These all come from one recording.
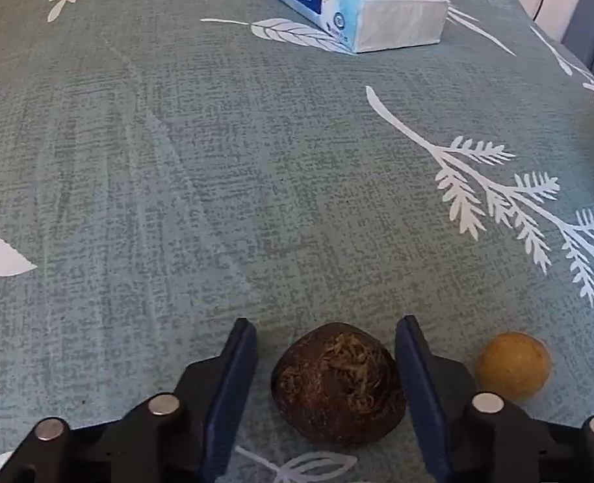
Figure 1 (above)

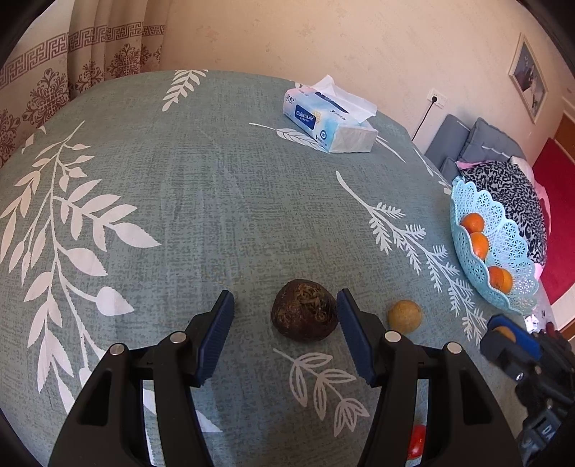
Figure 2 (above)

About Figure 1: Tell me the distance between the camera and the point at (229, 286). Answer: approximately 5.5 inches
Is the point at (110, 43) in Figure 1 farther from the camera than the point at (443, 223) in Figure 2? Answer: no
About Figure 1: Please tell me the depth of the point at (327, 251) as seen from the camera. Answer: approximately 6.1 inches
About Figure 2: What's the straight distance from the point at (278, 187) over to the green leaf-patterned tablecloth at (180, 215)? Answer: approximately 3.6 inches
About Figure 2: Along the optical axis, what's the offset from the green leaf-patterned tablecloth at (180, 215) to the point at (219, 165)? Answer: approximately 1.7 inches
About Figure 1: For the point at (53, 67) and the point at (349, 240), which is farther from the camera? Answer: the point at (53, 67)
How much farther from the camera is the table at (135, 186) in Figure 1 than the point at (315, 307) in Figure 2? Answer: 1.6 inches
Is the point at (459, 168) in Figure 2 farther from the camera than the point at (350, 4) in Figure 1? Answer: yes
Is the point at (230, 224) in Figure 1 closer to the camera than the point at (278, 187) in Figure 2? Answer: yes
